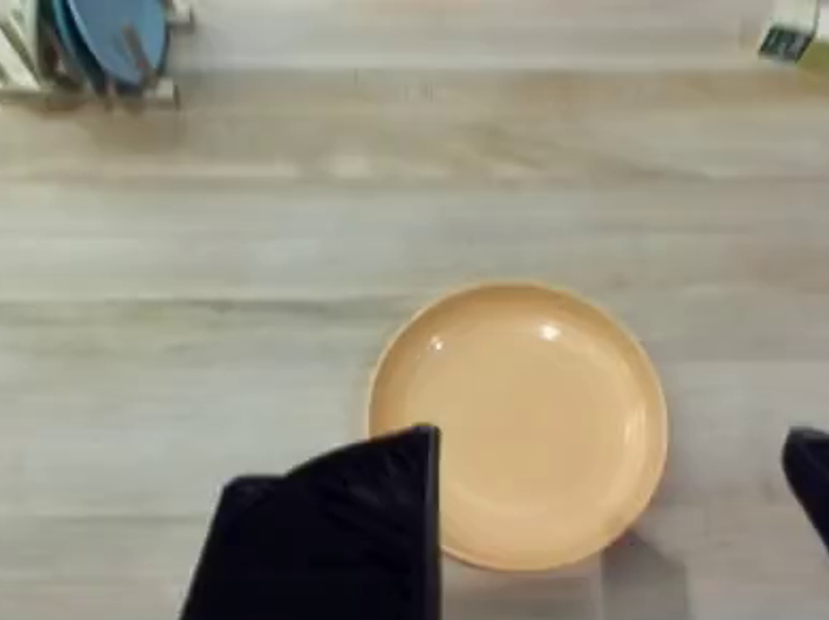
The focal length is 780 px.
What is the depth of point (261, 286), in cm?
50.2
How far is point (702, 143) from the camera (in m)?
0.545
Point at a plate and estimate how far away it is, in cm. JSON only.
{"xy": [514, 365], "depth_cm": 48.3}
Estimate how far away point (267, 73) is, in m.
0.559
